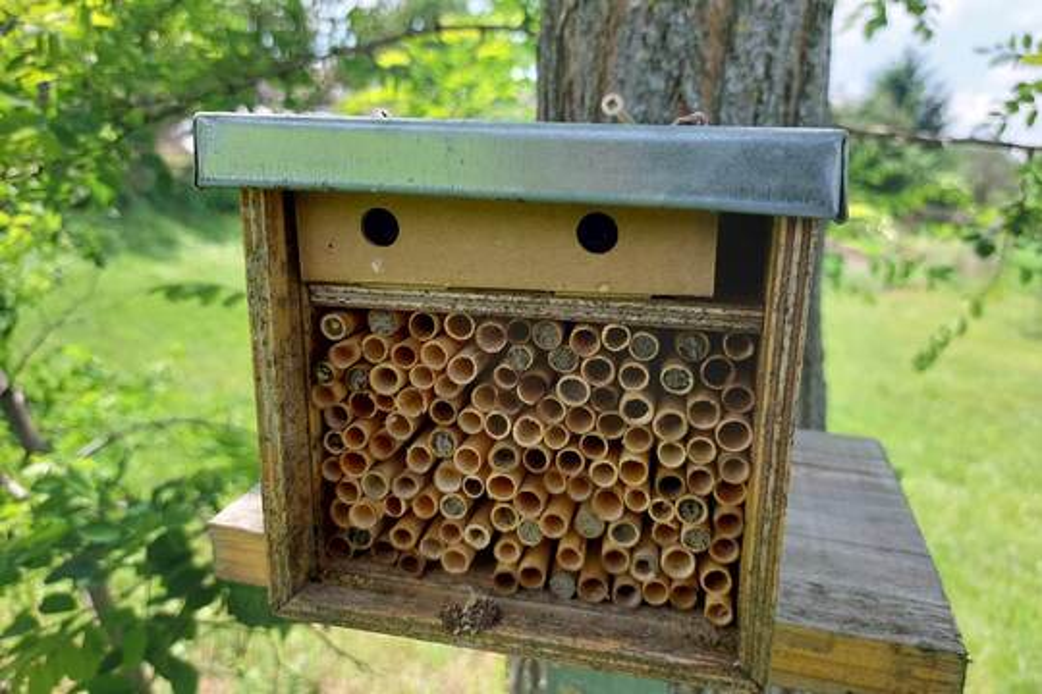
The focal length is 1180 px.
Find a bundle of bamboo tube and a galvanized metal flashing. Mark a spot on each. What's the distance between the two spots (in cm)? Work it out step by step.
Bundle of bamboo tube: pixel (539, 452), depth: about 39.4 cm
Galvanized metal flashing: pixel (531, 160), depth: about 33.1 cm
Gap across the image: about 8.7 cm
Depth gap = 39.4 - 33.1 = 6.3 cm
Total distance = sqrt(gap across the image^2 + depth gap^2) = sqrt(8.7^2 + 6.3^2) = 10.7 cm
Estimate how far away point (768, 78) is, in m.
0.504
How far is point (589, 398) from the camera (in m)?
0.379
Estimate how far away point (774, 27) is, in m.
0.497
